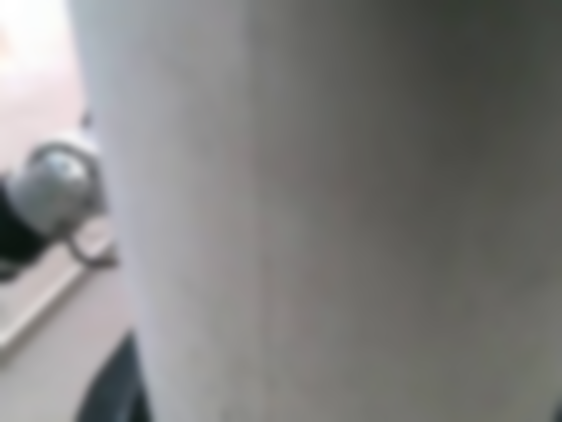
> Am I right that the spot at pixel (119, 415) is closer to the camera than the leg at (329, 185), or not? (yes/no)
No
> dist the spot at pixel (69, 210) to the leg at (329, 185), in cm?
It's about 30.7 cm.
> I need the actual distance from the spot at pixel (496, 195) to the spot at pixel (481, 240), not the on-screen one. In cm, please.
roughly 0.5 cm
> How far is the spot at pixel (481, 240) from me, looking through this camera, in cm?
The camera is 4.5 cm from the spot at pixel (481, 240).
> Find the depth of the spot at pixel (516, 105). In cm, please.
It's 4.0 cm away.
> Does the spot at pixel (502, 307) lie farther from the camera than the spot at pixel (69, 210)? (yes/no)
No
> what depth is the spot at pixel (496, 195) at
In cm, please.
Its depth is about 4.3 cm.
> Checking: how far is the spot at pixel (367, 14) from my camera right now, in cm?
That's 3.8 cm.
